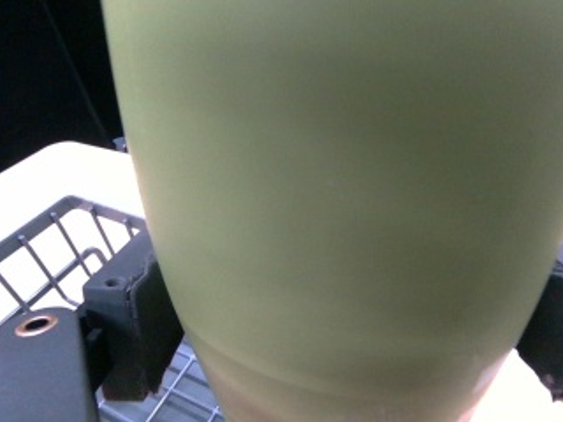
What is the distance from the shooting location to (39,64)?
1109 millimetres

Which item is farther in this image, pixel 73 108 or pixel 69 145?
pixel 73 108

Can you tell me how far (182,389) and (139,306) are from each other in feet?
0.552

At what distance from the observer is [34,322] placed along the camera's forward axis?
0.217 ft

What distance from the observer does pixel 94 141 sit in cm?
135.0

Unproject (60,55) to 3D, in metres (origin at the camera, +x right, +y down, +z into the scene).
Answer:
(-0.645, -0.457, 1.156)

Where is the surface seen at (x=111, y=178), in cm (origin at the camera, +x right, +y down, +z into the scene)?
(-18.8, -3.6, 43.8)

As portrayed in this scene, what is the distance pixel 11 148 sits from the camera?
1.099 meters

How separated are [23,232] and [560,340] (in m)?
0.241

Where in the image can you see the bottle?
(356, 176)

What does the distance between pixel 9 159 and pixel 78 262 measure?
1.067 m

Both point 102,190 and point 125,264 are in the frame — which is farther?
point 102,190

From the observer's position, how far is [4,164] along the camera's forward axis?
1.093 metres

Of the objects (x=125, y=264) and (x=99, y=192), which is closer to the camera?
(x=125, y=264)

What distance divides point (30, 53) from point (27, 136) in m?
0.226

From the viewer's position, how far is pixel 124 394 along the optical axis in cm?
7.5

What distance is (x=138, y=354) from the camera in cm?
7.2

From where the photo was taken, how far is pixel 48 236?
371 mm
